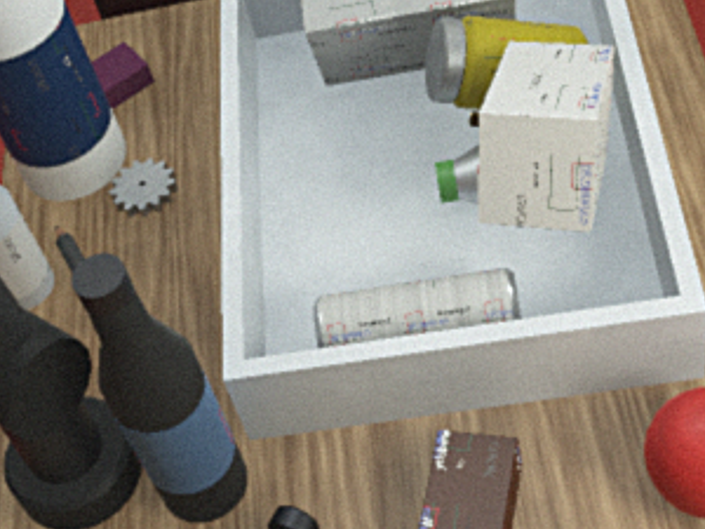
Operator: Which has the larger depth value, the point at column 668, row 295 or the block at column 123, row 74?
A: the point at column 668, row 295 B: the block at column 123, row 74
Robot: B
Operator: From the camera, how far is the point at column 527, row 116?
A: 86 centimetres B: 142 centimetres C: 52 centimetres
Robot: A
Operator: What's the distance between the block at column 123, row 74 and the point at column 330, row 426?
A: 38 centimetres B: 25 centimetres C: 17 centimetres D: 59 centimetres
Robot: A
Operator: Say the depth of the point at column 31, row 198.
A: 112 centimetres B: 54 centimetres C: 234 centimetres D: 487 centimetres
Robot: A
